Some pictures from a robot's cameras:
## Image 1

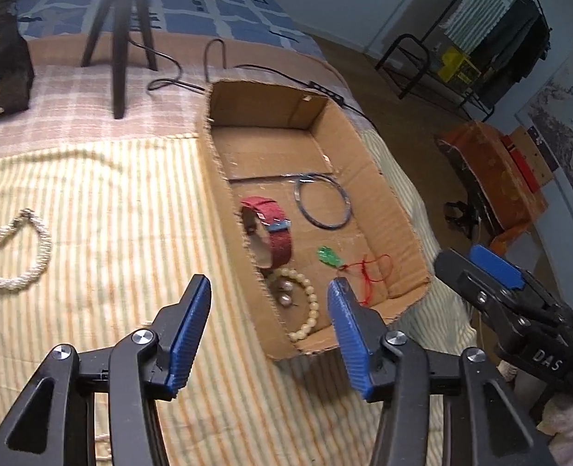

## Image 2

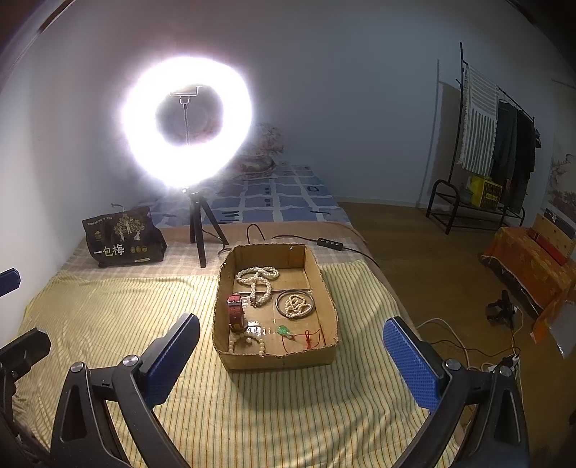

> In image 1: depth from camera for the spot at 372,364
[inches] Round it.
3
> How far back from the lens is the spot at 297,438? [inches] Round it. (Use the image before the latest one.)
8
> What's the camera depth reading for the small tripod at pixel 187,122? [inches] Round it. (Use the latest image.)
15
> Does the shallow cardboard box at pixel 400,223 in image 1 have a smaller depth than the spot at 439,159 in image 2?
yes
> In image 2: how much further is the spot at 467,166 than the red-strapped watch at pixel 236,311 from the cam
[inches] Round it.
38
